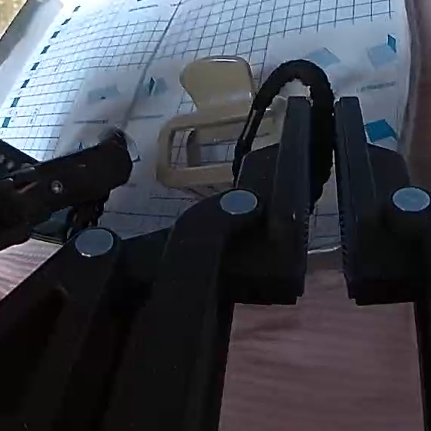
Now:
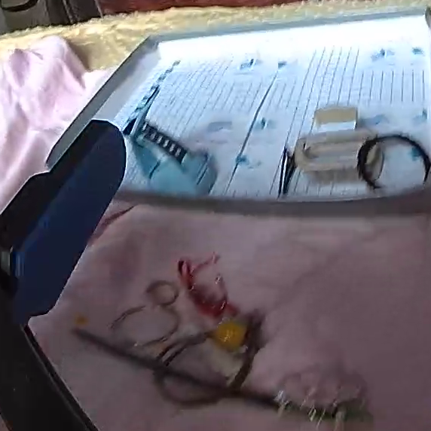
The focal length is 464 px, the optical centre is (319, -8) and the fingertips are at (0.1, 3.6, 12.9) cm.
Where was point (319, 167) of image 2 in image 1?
[191, 179]
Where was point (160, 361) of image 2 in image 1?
out of view
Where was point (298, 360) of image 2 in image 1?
out of view
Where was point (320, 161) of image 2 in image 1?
[192, 166]
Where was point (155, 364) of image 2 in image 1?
out of view
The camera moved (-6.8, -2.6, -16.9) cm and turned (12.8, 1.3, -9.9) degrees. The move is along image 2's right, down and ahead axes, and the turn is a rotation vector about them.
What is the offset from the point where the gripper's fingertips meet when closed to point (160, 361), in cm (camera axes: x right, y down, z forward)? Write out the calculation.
In image 1: out of view, so can't triangulate
Estimated depth ≈ 19.0 cm
Right of the camera ≈ -9.1 cm
Down from the camera ≈ 21.0 cm
Offset = (right, down, depth) − fingertips = (-9.1, 21.0, 19.0) − (0.1, 3.6, 12.9) = (-9.2, 17.4, 6.1) cm
Is that point where the fingertips would close? no
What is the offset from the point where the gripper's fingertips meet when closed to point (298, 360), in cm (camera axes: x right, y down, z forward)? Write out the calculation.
In image 1: out of view, so can't triangulate
Estimated depth ≈ 19.2 cm
Right of the camera ≈ -1.1 cm
Down from the camera ≈ 19.8 cm
Offset = (right, down, depth) − fingertips = (-1.1, 19.8, 19.2) − (0.1, 3.6, 12.9) = (-1.2, 16.2, 6.3) cm
Is that point where the fingertips would close? no
